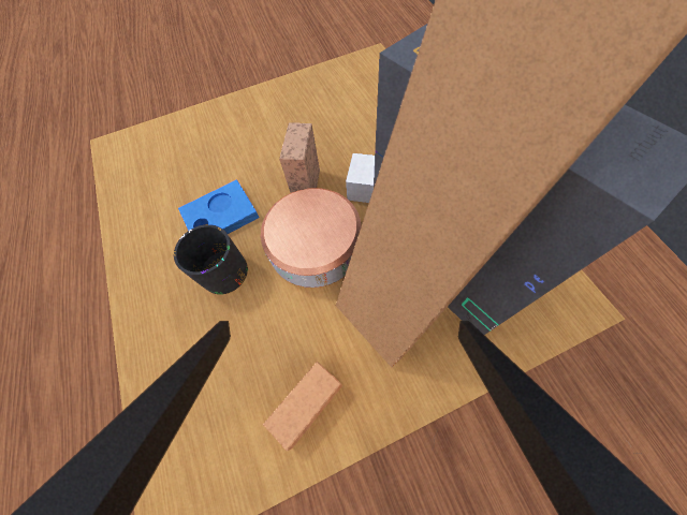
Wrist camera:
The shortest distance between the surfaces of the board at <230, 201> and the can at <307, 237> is 2.3cm.
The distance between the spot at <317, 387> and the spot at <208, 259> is 15.3cm.
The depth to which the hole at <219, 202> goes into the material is 0.3cm.
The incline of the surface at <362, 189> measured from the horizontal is 89°.
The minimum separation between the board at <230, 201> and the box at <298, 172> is 3.6cm.
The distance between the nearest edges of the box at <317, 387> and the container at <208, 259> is 9.8cm.
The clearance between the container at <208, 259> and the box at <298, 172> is 7.2cm.
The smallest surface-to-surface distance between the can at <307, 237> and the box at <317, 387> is 6.3cm.
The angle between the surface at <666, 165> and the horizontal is 0°.
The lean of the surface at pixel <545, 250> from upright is 0°.
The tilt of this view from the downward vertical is 27°.
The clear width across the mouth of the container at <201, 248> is 4.0cm.
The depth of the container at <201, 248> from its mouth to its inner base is 4.1cm.
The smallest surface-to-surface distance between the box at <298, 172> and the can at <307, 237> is 0.6cm.
